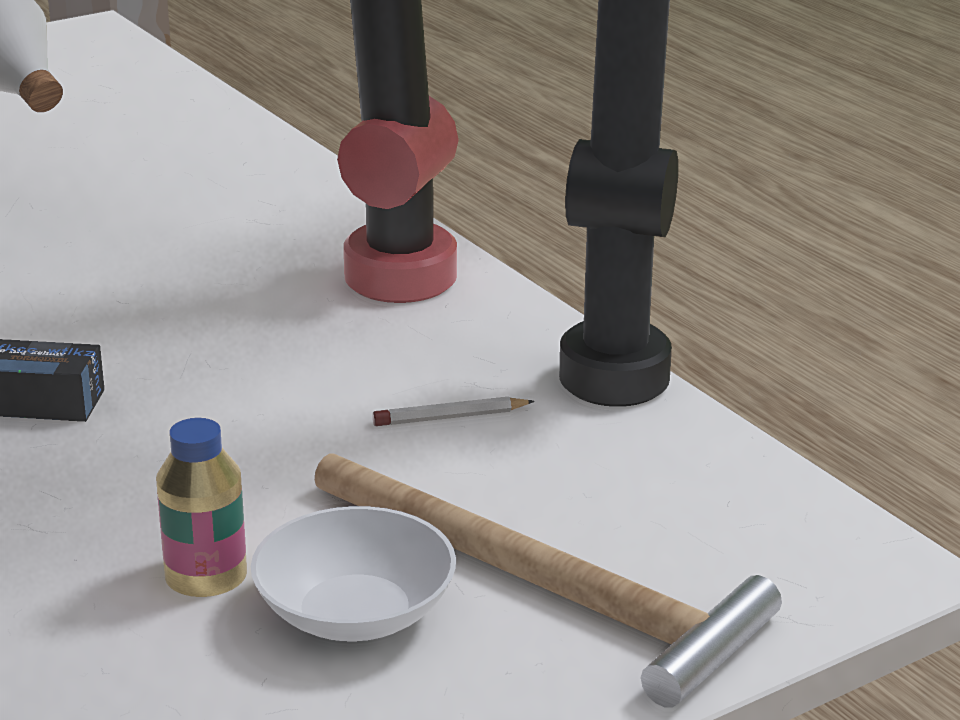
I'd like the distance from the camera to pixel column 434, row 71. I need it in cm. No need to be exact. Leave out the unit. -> 393
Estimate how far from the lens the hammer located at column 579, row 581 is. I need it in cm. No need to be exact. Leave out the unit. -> 115
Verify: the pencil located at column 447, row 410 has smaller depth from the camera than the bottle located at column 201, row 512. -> No
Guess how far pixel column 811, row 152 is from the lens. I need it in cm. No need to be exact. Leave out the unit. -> 356
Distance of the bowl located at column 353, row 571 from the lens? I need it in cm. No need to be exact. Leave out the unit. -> 118
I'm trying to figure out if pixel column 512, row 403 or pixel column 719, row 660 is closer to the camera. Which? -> pixel column 719, row 660
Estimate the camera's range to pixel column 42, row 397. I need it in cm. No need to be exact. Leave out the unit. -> 134
